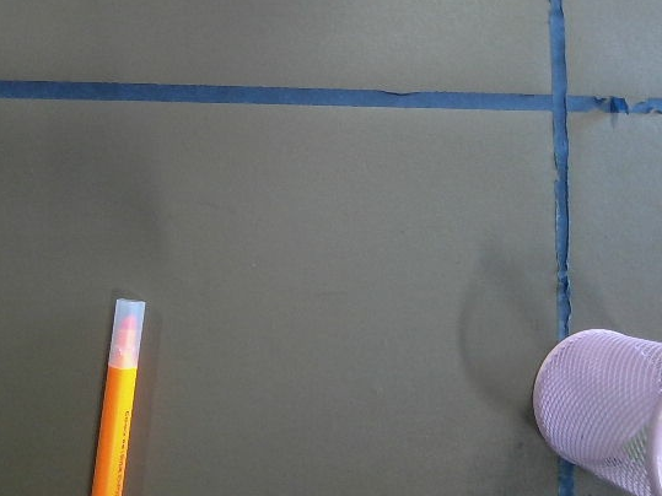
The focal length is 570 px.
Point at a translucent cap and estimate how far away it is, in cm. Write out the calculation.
Pixel: (128, 317)
Edge pixels: (122, 367), (131, 301)
Size in the image = √((131 - 122)² + (367 - 301)²) = 67 px
True size ≈ 3.5 cm
Distance = focal length × true size / size in the image = 570 × 3.5 / 67 = 29.8 cm
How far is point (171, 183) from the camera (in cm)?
32.3
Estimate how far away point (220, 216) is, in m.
0.325
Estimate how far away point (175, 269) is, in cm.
32.1
